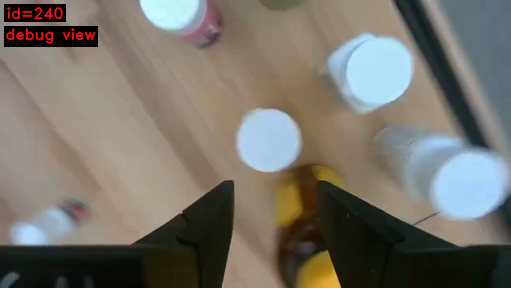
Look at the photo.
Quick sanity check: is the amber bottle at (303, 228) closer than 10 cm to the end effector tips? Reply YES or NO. YES
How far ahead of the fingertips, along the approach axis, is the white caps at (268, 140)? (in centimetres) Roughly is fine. 7 cm forward.
